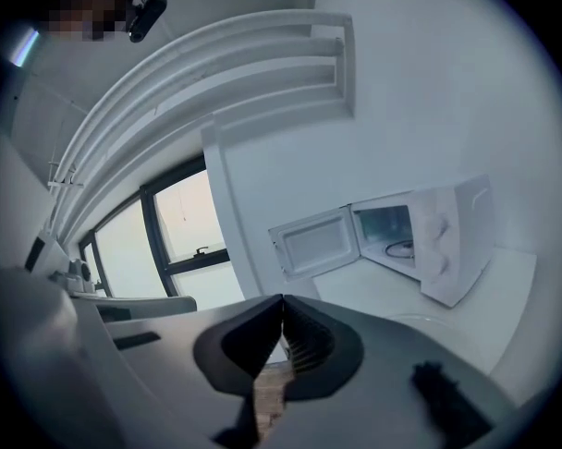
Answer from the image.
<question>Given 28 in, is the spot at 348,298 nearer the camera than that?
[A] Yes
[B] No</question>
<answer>[A] Yes</answer>
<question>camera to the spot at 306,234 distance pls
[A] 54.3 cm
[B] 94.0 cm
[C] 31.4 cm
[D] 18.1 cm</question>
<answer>[A] 54.3 cm</answer>
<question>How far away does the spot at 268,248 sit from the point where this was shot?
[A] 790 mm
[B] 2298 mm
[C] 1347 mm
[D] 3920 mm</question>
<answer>[A] 790 mm</answer>
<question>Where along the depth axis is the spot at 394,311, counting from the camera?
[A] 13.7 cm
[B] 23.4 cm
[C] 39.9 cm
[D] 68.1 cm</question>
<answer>[B] 23.4 cm</answer>
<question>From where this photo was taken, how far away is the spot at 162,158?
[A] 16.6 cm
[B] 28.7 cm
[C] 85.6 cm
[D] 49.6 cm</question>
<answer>[C] 85.6 cm</answer>
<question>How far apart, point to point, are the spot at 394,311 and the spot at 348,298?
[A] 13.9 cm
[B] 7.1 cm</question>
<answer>[A] 13.9 cm</answer>
